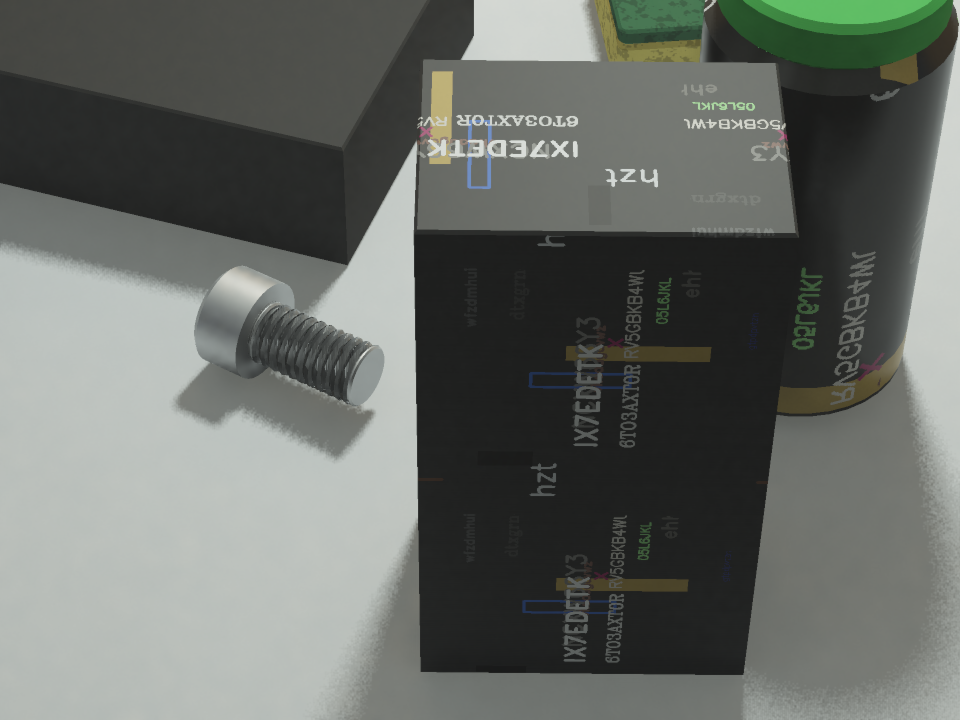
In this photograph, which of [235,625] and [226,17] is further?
[226,17]

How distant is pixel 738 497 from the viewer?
2.131ft

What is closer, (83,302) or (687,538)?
(687,538)

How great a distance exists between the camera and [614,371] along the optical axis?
2.027 ft

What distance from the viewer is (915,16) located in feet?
2.197

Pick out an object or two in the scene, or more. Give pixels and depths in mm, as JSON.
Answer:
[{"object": "box", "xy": [596, 360], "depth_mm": 615}]

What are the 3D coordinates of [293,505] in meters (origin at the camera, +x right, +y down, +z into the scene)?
(-0.054, 0.042, 0.744)

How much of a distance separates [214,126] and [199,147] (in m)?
0.012

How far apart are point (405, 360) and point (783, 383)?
11.7 cm

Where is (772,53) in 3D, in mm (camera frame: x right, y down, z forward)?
(77, -81, 677)

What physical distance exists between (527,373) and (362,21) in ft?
0.791

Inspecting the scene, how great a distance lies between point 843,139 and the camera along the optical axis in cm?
68.7

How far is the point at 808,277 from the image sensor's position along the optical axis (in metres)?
0.723

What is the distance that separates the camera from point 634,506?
2.140ft

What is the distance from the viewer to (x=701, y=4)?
2.846 feet

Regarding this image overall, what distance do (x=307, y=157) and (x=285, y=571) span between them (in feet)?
0.449

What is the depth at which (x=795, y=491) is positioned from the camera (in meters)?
0.750

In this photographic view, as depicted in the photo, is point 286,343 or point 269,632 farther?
point 286,343
